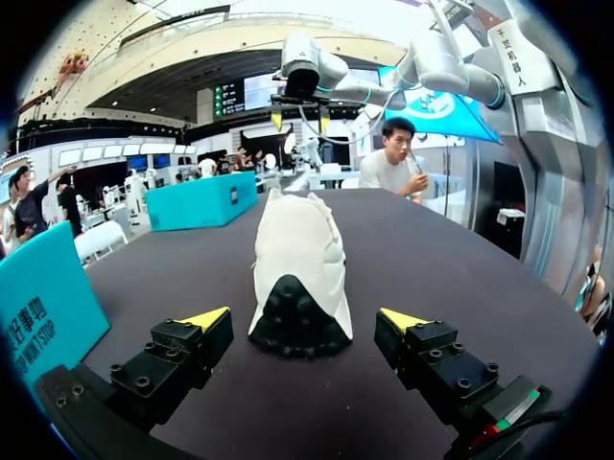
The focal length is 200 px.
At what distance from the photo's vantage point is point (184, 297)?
8.87 inches

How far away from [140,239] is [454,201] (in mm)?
2346

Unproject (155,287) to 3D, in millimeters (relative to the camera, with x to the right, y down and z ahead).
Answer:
(-230, 81, 243)

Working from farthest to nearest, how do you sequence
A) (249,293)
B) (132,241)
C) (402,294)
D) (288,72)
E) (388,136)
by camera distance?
(388,136) > (132,241) > (288,72) > (249,293) > (402,294)

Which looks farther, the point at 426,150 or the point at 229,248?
the point at 426,150

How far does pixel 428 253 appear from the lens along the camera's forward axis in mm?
301

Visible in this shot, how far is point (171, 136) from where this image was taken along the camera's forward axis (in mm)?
5586

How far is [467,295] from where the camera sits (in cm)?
18.3

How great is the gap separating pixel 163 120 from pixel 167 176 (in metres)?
2.688

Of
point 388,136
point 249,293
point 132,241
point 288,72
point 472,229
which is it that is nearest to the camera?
point 249,293

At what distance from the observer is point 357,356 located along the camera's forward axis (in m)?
0.141

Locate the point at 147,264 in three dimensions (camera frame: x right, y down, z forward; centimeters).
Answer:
(-31.8, 6.1, 31.5)

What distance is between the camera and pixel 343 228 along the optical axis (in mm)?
456

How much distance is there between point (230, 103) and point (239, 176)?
6.893m

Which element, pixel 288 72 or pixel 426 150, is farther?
pixel 426 150

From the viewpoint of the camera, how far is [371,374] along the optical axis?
122mm

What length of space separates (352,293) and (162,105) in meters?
8.117

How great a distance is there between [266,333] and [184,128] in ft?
27.899

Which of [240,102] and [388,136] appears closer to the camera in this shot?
[388,136]

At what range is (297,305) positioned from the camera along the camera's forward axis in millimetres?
122

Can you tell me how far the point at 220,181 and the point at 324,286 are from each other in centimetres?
48.8

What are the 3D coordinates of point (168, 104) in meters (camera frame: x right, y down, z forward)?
(-4.743, -4.497, 4.740)

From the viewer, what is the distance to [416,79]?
1.491ft
